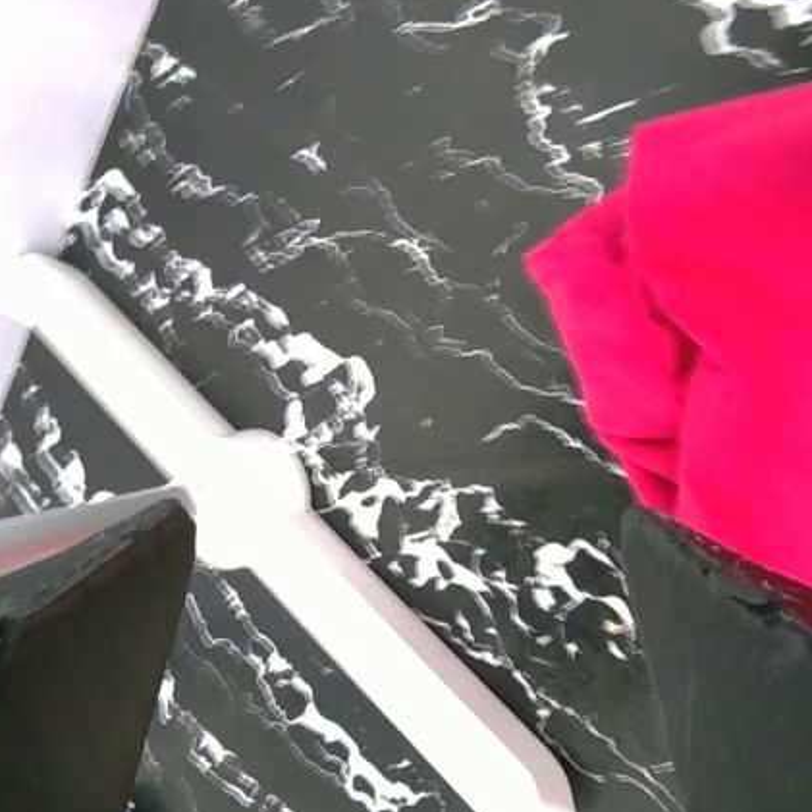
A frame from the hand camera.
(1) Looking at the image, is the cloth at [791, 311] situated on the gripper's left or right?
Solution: The answer is right.
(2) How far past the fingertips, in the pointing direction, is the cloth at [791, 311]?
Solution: That'd be 60 millimeters.
